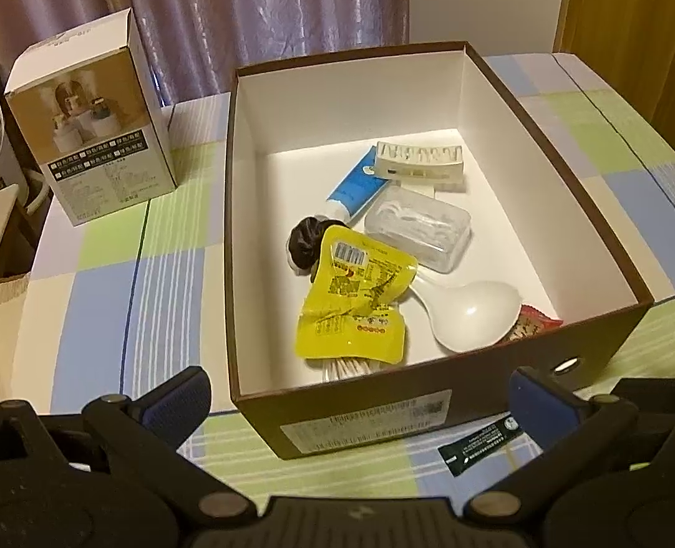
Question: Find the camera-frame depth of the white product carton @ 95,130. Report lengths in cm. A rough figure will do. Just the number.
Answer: 39

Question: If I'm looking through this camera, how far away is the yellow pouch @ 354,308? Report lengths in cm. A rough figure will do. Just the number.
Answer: 33

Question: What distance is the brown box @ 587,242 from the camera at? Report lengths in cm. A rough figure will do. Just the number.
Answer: 28

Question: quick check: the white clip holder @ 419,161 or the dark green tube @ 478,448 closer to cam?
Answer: dark green tube

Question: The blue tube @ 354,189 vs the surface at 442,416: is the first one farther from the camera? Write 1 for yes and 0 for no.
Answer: 1

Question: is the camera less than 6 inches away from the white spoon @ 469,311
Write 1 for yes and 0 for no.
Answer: 0

